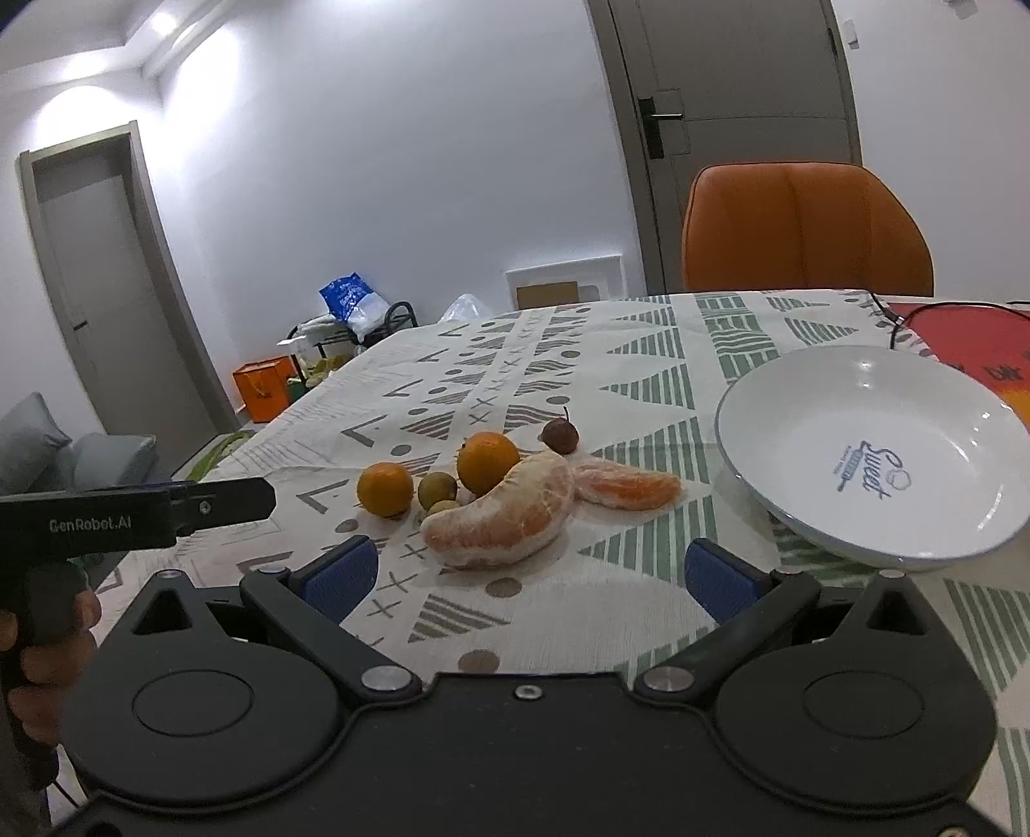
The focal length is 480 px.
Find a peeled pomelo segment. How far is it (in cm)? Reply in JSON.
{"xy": [606, 483], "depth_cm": 26.6}
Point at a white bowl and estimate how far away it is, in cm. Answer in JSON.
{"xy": [881, 454], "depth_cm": 23.8}
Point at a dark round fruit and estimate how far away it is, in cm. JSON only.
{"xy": [559, 434], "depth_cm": 32.6}
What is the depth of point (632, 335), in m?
0.476
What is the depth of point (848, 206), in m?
0.644
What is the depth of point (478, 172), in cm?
165.8
